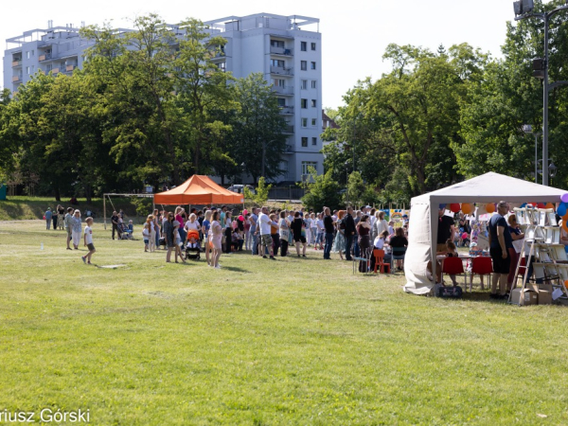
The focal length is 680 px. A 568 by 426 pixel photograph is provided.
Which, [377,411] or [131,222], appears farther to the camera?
[131,222]

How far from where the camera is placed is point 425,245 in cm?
1424

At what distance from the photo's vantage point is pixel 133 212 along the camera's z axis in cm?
6269

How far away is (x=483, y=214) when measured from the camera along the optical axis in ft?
61.9

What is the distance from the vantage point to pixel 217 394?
21.3 feet

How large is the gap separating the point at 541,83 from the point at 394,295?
99.8 feet

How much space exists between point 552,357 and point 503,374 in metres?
1.17

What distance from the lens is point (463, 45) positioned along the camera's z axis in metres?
55.4

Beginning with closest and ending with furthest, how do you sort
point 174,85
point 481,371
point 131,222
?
1. point 481,371
2. point 131,222
3. point 174,85

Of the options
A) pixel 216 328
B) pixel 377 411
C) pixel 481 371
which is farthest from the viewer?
pixel 216 328

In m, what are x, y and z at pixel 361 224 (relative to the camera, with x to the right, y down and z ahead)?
(2.31, 0.35, 20.30)

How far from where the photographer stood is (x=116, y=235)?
37729 millimetres

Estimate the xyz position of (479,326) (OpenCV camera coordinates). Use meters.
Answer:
(3.00, 1.73, 10.43)

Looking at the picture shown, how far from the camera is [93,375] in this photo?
279 inches

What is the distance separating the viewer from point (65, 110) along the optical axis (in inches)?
2413

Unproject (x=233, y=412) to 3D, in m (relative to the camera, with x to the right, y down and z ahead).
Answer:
(-0.45, 1.76, 6.00)

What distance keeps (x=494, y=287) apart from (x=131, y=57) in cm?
4502

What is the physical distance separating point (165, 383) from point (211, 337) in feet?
7.78

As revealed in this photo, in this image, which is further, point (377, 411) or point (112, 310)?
point (112, 310)

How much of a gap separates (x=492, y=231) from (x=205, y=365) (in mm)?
7961

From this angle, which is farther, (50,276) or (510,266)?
(50,276)

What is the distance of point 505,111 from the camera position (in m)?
42.6

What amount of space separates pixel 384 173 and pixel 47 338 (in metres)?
61.4
